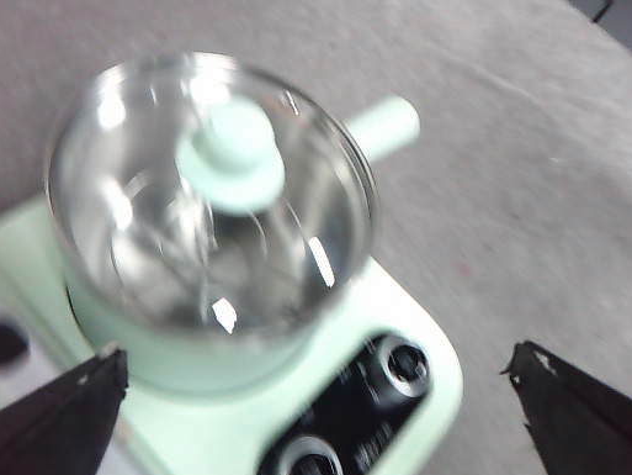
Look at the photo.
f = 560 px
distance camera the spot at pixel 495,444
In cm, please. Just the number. 40.4
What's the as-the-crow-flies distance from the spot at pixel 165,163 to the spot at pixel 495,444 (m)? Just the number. 0.301
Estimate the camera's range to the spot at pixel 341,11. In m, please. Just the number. 0.600
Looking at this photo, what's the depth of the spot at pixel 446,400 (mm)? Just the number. 347
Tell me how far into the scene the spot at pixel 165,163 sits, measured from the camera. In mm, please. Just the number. 292
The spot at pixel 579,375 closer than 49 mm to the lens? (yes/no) no
